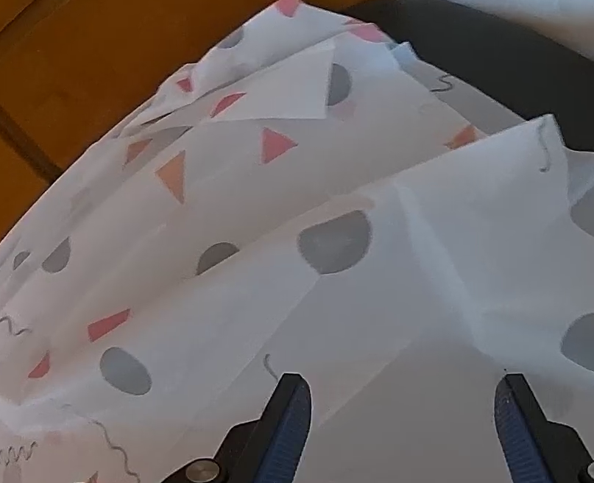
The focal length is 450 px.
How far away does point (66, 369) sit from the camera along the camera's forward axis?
243 millimetres

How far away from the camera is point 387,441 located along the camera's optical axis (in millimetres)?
175

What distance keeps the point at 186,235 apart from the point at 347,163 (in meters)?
0.113

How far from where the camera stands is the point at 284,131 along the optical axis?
0.953ft

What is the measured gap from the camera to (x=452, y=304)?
0.171 metres

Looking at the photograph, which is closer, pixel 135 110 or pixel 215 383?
pixel 215 383

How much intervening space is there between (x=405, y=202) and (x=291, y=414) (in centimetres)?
9.9

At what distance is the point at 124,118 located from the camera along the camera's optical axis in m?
0.390

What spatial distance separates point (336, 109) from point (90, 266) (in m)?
0.200

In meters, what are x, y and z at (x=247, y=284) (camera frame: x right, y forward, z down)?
(-0.022, 0.195, 0.018)

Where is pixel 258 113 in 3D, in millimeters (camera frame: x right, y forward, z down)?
(-27, 291, -83)

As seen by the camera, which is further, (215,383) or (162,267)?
(162,267)

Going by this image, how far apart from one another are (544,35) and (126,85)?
36.2cm

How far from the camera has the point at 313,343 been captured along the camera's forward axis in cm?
19.6

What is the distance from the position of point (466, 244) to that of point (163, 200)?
0.209 m

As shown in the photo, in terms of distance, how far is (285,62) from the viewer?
0.300 metres

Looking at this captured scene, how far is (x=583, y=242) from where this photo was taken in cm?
18.6

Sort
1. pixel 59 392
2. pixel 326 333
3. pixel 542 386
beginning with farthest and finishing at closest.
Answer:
1. pixel 59 392
2. pixel 326 333
3. pixel 542 386

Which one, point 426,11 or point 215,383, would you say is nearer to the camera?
point 215,383

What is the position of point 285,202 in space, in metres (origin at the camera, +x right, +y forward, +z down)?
(-0.007, 0.273, -0.024)

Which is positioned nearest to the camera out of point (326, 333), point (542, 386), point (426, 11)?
point (542, 386)

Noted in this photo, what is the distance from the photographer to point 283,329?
0.197 m

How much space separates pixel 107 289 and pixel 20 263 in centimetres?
15.0
